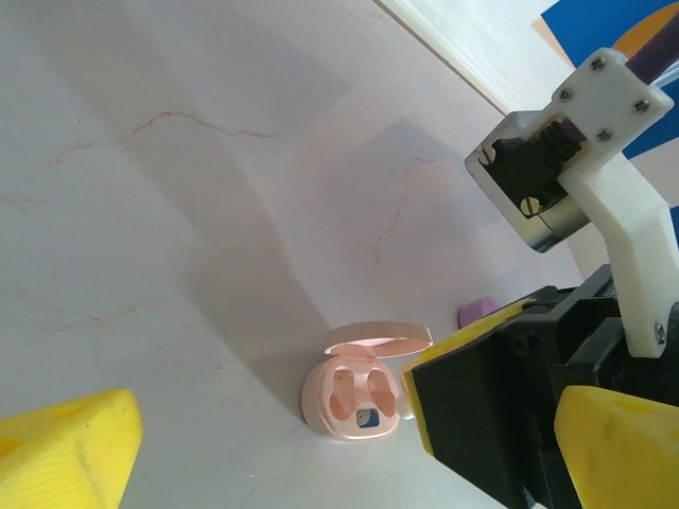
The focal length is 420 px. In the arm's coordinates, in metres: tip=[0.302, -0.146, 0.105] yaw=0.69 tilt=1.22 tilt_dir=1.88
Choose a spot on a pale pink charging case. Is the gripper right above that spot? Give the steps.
Pale pink charging case: pixel (350, 391)
Going straight down, the gripper lands at: (163, 458)
Gap right in the image: about 0.077 m
Gap up in the image: about 0.035 m
Image right, in the arm's axes = (cos(yaw), sin(yaw)) = (cos(0.69), sin(0.69)) = (0.771, 0.637)
Image up, in the arm's axes = (-sin(yaw), cos(yaw)) = (-0.637, 0.771)
Move = gap right * image right + gap up * image up = 0.077 * (0.771, 0.637) + 0.035 * (-0.637, 0.771) = (0.037, 0.076) m
New position = tip + move = (0.302, -0.146) + (0.037, 0.076) = (0.339, -0.070) m
Distance to move = sqrt(0.037^2 + 0.076^2) = 0.085 m
Lined up (within 0.02 m)? 0.085 >= 0.02, so no
